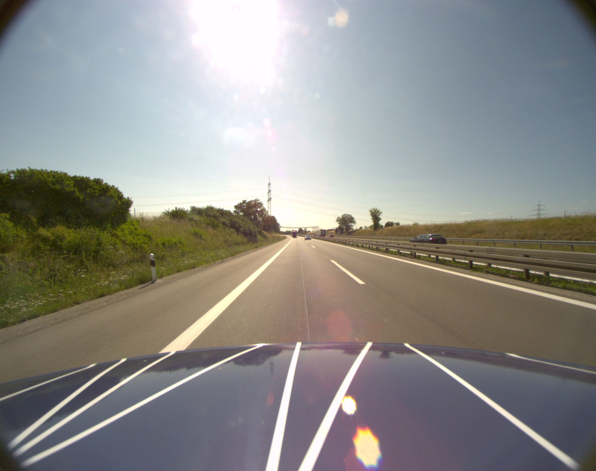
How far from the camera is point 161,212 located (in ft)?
72.7

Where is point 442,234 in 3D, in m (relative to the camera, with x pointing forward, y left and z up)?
(34.41, -23.53, 0.56)

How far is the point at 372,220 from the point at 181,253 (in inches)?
2536

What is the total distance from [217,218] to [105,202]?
20.1 m

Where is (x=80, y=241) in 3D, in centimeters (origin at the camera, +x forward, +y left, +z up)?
(876, 916, -13)

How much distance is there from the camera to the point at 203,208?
102ft

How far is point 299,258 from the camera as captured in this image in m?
14.9

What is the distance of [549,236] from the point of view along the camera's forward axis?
770 inches

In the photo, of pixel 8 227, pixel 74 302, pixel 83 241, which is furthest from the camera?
pixel 83 241

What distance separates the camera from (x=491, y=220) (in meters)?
31.3

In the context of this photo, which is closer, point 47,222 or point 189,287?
point 189,287

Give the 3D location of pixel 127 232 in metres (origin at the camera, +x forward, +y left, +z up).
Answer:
(12.52, 10.30, 0.33)

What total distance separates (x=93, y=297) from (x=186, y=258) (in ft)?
26.3

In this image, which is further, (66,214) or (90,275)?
(66,214)

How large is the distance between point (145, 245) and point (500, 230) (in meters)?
36.0

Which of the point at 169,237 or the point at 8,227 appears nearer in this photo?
the point at 8,227

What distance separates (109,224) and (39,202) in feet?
9.85

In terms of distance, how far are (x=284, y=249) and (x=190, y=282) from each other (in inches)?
640

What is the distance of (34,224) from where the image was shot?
325 inches

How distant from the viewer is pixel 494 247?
21.8 meters

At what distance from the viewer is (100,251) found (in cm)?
901

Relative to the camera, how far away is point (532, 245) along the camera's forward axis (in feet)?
58.9

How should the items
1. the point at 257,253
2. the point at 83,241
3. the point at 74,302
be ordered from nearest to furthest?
1. the point at 74,302
2. the point at 83,241
3. the point at 257,253
